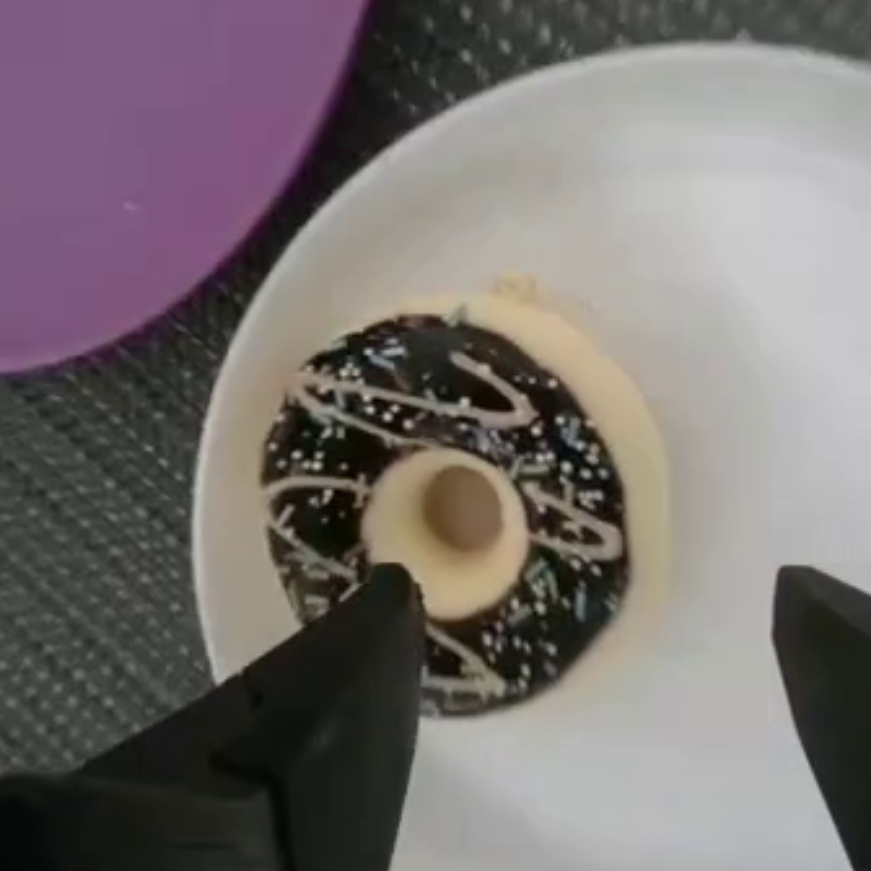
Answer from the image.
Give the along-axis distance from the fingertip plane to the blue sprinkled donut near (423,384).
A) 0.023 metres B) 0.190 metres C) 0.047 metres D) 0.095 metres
C)
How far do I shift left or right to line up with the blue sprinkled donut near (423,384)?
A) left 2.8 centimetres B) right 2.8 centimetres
A)
